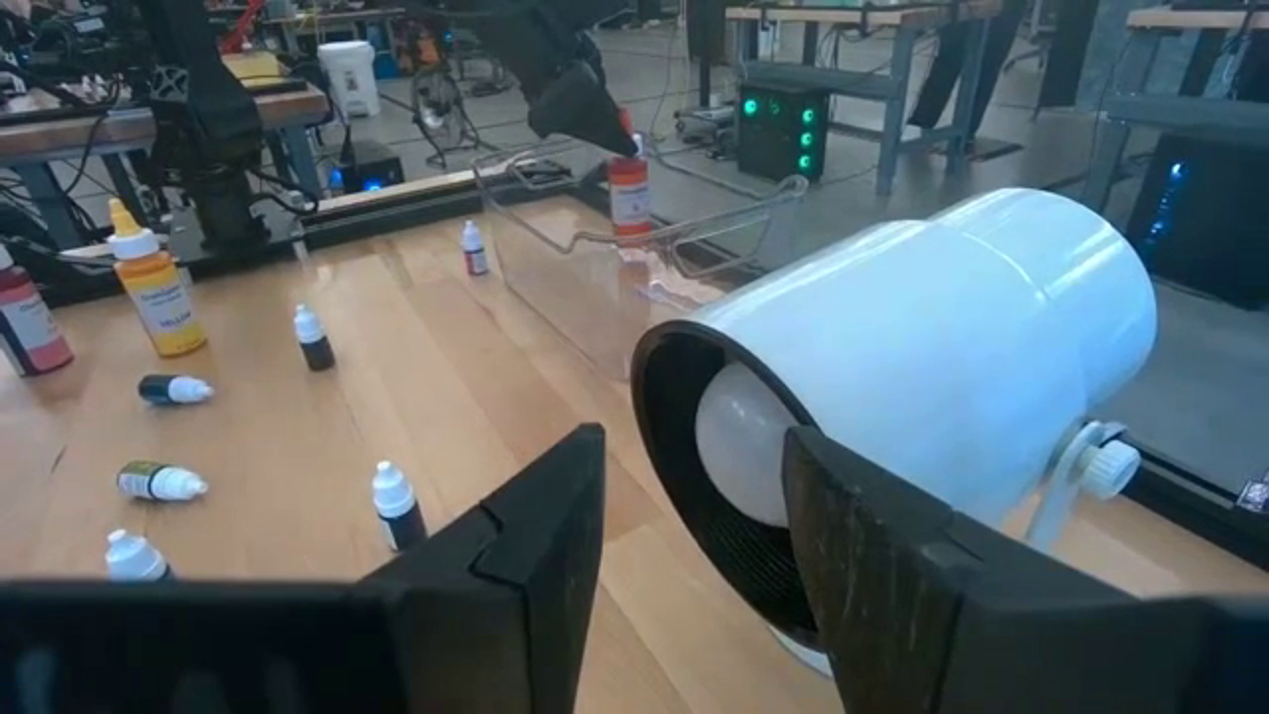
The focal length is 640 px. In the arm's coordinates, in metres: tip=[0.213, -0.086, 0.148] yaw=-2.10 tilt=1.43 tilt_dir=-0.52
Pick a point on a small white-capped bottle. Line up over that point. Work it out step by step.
Small white-capped bottle: at (133, 558)
Where the gripper would land: below the image
Gap right in the image ≈ -0.225 m
Gap up in the image ≈ 0.103 m
Image right, in the arm's axes = (cos(yaw), sin(yaw)) = (cos(-2.10), sin(-2.10)) = (-0.505, -0.863)
Image up, in the arm's axes = (-sin(yaw), cos(yaw)) = (0.863, -0.505)
Move = gap right × image right + gap up × image up = -0.225 × (-0.505, -0.863) + 0.103 × (0.863, -0.505) = (0.203, 0.142) m
Target = tip + move = (0.213, -0.086) + (0.203, 0.142) = (0.416, 0.056) m
Length of the move = √(0.203² + 0.142²) = 0.248 m
Lined up to begin with (within 0.02 m)? 0.248 ≥ 0.02, so no
